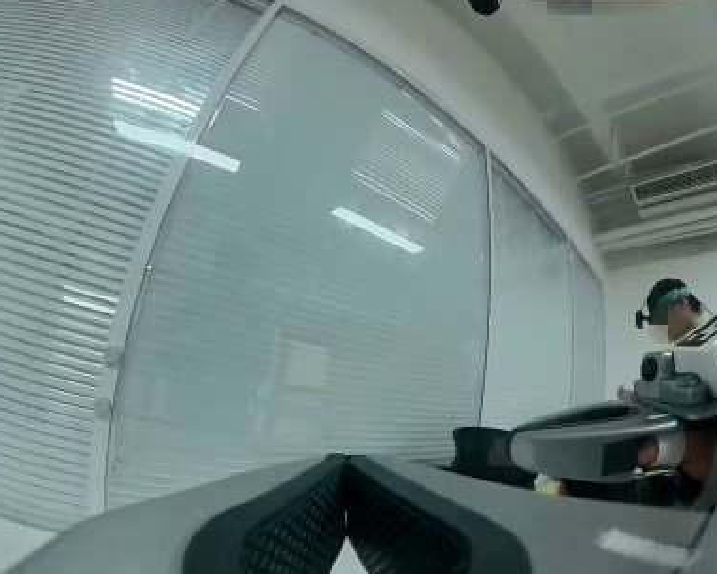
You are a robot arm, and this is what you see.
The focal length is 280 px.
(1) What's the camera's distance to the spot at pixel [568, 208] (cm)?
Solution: about 201.0 cm
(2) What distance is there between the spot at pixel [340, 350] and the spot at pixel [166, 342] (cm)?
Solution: about 38.6 cm
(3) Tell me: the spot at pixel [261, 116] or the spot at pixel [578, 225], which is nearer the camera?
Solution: the spot at pixel [261, 116]
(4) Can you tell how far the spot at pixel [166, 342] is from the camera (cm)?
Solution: about 46.8 cm
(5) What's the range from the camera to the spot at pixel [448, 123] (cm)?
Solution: about 116.3 cm
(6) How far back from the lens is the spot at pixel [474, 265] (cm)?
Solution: about 104.6 cm
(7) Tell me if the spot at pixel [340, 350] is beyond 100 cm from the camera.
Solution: nope
